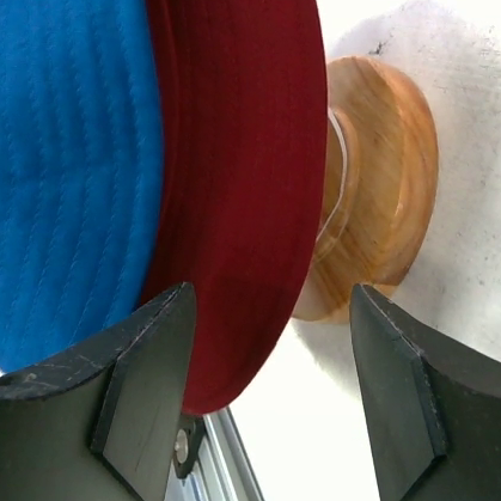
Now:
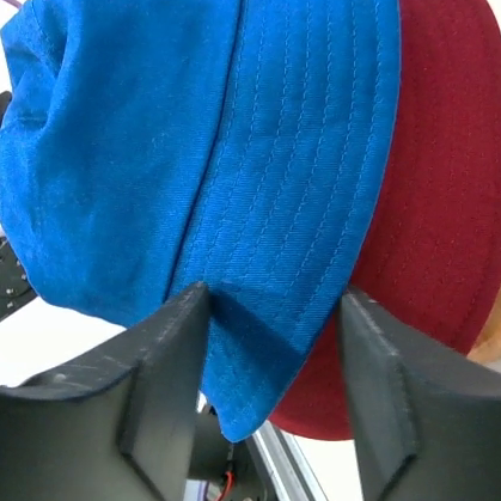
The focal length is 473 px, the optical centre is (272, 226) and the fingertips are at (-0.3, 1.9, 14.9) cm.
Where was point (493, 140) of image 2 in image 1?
[304, 128]
